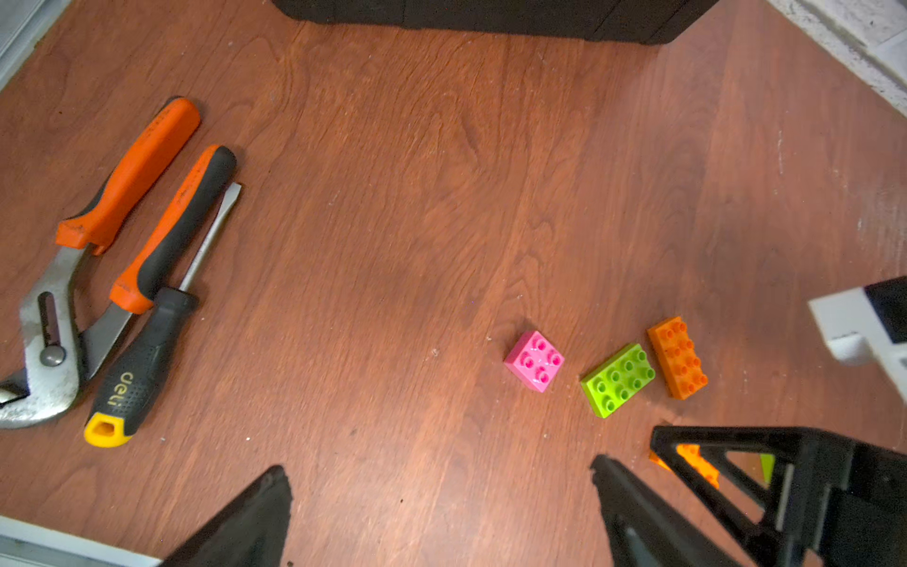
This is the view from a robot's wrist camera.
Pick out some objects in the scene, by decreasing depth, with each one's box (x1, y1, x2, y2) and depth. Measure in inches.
- orange toy brick: [647, 317, 708, 400], 11.5 in
- green toy brick: [581, 344, 655, 418], 10.8 in
- pink toy brick: [505, 331, 564, 392], 9.6 in
- black screwdriver: [84, 183, 241, 447], 6.9 in

